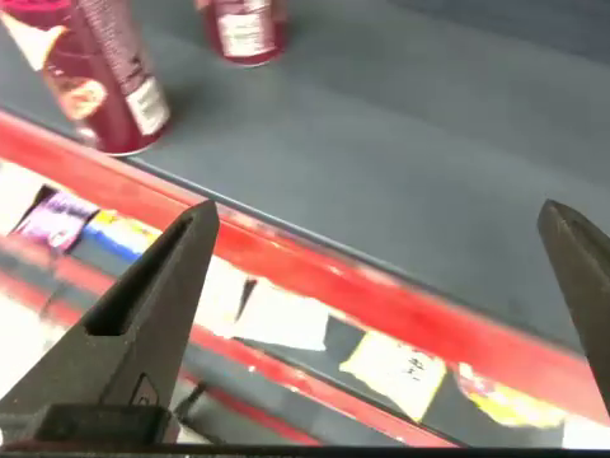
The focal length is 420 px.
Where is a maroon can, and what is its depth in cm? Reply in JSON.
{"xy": [75, 38], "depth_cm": 22.3}
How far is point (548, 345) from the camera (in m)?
0.24
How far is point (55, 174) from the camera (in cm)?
33.1
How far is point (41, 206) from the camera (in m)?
0.76
